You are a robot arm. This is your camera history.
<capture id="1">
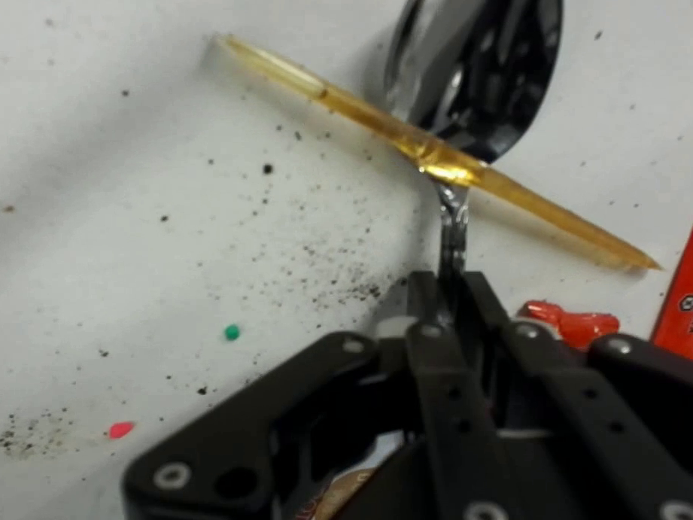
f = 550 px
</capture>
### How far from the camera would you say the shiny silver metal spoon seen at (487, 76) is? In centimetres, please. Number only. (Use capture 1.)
13.0

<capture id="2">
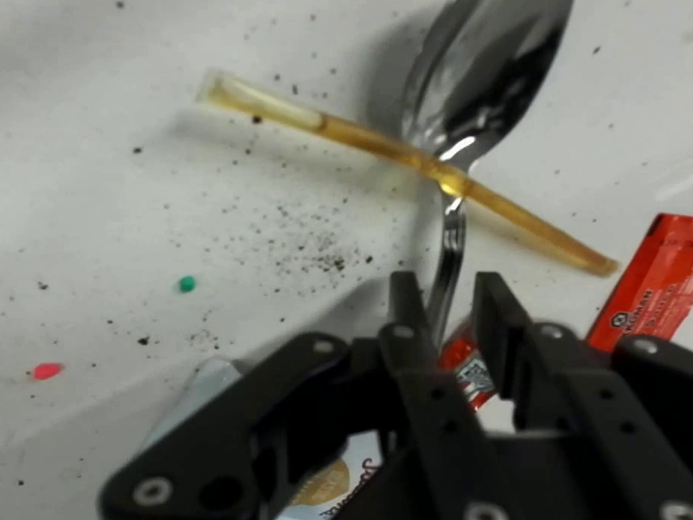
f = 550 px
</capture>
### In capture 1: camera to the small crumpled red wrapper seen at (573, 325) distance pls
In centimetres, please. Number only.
19.5

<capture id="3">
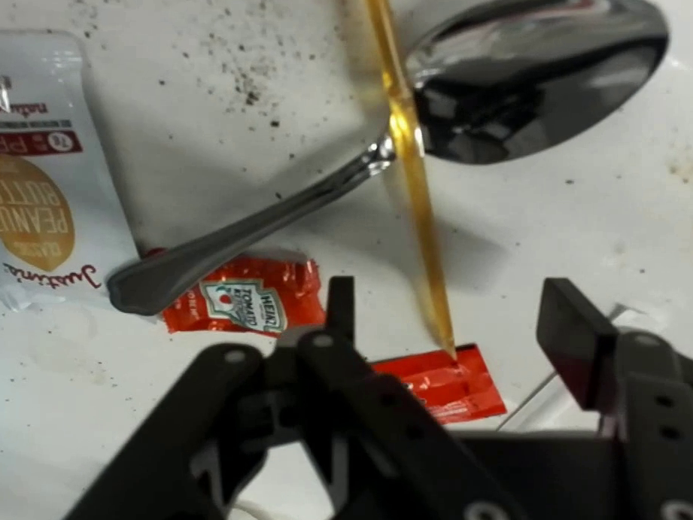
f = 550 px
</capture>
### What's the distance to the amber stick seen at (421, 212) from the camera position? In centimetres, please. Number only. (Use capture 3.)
17.5

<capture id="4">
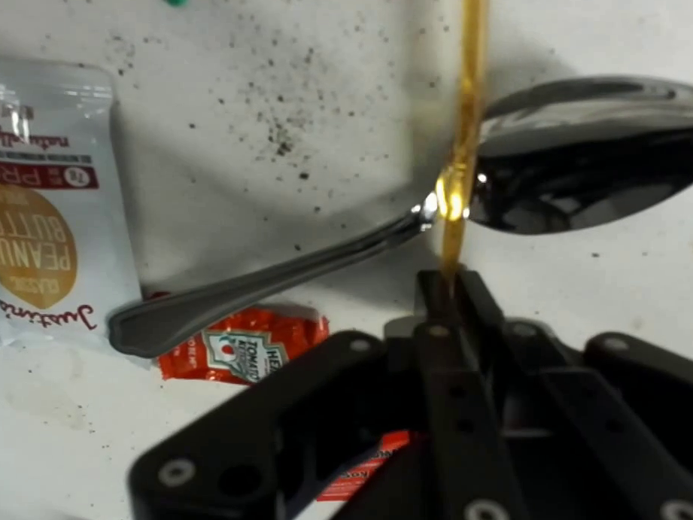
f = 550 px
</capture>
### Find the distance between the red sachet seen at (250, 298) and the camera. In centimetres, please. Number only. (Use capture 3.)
19.9

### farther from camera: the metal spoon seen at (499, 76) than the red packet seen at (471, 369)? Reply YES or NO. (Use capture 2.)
NO

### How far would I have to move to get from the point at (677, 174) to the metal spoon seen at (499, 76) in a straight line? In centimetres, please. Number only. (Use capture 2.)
10.0

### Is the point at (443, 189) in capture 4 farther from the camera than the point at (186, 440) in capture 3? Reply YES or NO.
YES

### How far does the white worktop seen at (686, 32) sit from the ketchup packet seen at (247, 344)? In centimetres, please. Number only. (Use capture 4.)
15.2

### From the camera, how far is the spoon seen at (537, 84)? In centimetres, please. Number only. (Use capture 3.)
12.0

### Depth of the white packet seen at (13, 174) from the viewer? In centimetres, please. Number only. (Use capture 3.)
17.7

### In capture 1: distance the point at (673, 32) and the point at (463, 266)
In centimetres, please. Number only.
8.8

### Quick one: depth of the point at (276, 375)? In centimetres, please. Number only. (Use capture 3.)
11.8

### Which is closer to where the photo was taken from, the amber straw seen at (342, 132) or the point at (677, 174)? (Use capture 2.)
amber straw seen at (342, 132)

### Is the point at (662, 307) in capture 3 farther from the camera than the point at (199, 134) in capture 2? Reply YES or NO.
YES

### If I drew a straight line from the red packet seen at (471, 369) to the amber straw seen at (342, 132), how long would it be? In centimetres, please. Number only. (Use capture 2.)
10.6

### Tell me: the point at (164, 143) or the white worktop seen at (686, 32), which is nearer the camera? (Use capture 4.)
white worktop seen at (686, 32)

